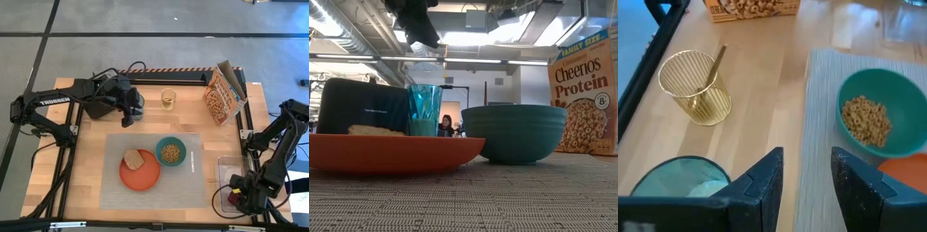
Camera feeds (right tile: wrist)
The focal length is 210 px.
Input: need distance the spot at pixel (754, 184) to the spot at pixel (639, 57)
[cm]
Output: 178.0 centimeters
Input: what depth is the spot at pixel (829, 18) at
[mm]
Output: 480 millimeters
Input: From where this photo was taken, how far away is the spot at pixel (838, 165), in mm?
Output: 90 millimeters
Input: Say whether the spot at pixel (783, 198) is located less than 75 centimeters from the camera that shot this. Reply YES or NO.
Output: YES
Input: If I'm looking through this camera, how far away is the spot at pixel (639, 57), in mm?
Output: 1524 millimeters
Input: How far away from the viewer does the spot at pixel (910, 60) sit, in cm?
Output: 42.8 centimeters
